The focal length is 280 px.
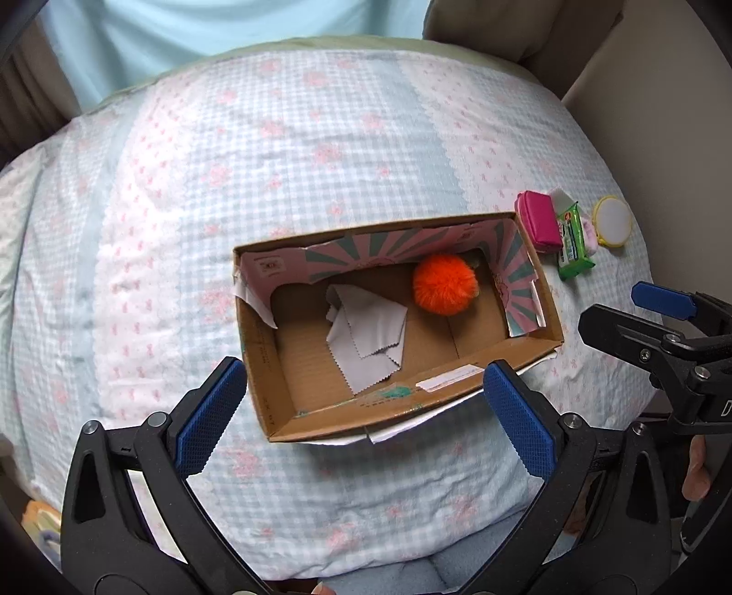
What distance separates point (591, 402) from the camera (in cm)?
33.5

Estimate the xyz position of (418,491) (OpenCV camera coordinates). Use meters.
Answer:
(0.066, 0.266, 0.276)

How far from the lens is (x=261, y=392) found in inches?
8.40

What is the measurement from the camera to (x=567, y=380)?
0.342m

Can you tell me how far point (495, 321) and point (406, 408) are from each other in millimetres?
205

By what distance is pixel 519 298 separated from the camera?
0.318 meters

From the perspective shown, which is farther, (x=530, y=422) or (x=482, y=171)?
(x=482, y=171)

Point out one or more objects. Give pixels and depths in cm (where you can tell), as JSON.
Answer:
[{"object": "grey cloth", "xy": [366, 331], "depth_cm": 32.7}, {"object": "open cardboard box", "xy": [320, 411]}, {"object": "orange pom-pom", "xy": [444, 284], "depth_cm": 29.8}]

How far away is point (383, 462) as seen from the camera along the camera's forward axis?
0.285 metres

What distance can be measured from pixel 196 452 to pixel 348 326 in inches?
10.32

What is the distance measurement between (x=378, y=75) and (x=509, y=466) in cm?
73.0

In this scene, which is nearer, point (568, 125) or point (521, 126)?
point (521, 126)

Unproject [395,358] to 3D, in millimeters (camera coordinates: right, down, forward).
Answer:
(34, 92, 324)

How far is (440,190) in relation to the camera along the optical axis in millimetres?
412

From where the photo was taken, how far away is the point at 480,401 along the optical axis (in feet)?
1.055

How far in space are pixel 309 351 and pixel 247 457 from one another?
0.520 ft

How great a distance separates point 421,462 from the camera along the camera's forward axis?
0.952 ft

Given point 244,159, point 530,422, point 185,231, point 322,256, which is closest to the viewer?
point 530,422
